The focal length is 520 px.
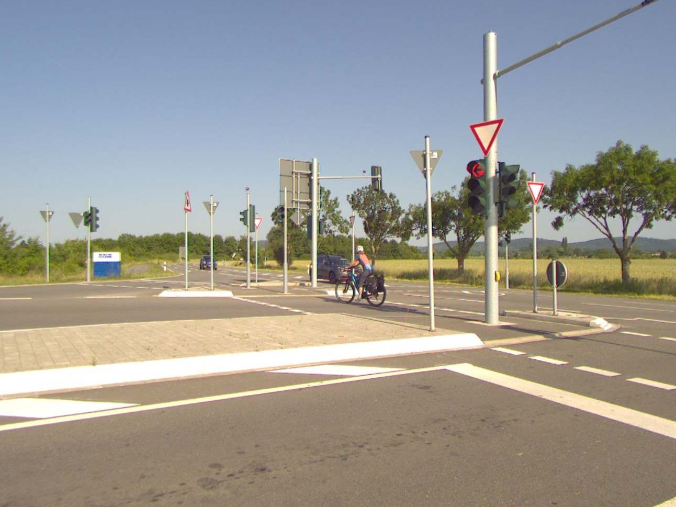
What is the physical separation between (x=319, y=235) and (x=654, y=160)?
45.4m

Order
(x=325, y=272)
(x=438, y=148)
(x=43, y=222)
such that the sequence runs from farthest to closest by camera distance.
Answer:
(x=325, y=272) > (x=43, y=222) > (x=438, y=148)

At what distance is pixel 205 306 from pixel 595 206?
35272 millimetres

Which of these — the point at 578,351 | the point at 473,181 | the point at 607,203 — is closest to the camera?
the point at 578,351

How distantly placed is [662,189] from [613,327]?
26.0 metres

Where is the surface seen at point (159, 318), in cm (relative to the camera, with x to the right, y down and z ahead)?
(-336, 117, 945)

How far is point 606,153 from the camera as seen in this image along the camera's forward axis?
33.7m

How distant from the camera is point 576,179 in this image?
3444cm

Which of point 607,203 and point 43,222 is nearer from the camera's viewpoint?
point 43,222

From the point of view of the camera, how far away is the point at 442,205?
49.2 m

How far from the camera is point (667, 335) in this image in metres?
9.79

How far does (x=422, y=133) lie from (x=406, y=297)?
29.6 feet

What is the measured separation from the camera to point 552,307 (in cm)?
1477

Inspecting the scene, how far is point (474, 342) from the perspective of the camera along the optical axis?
830cm

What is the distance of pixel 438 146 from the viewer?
9.13m

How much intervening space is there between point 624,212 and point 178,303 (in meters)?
31.7

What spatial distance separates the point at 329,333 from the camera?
7.97 metres

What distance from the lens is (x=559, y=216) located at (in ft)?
125

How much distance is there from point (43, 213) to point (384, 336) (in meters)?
18.2

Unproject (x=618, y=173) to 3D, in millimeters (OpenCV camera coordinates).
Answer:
(16941, -4654, 32570)

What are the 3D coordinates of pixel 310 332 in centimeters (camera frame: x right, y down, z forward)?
(-44, 118, 801)
